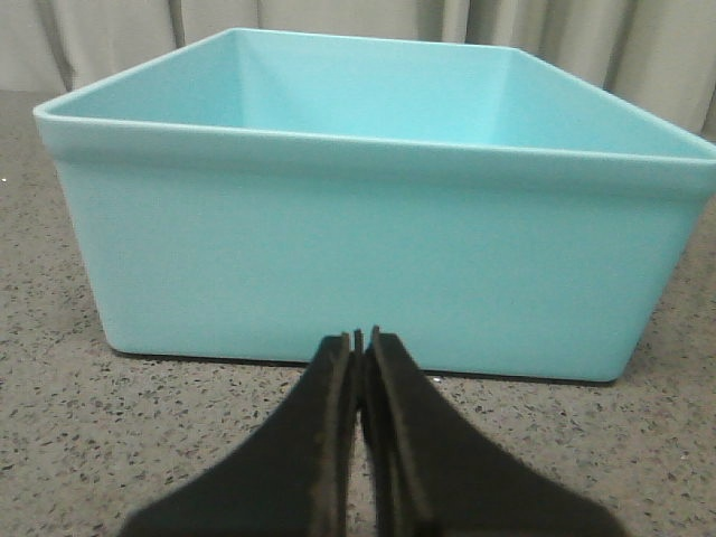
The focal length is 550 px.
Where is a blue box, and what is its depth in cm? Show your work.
Location: (369, 258)
Endpoints: (62, 183), (695, 222)
Apparent size = √((695 − 62)² + (222 − 183)²) = 634 px
True size ≈ 21.8 cm
Distance = focal length × true size / apparent size = 550 × 21.8 / 634 = 18.9 cm
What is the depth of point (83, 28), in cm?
62.7
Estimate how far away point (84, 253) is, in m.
0.206
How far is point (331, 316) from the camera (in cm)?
21.6
